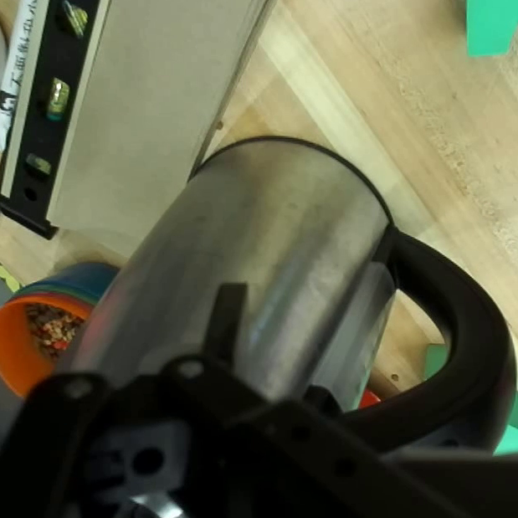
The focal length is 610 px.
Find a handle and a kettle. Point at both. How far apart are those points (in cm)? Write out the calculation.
Handle: pixel (451, 412), depth ≈ 23.3 cm
Kettle: pixel (276, 235), depth ≈ 31.0 cm
Offset across the image ≈ 9.8 cm
Depth offset = 31.0 - 23.3 = 7.7 cm
Straight-line distance = sqrt(offset across the image^2 + depth offset^2) = sqrt(9.8^2 + 7.7^2) = 12.5 cm
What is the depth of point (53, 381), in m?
0.104
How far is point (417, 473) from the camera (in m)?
0.091
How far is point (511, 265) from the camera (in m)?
0.388
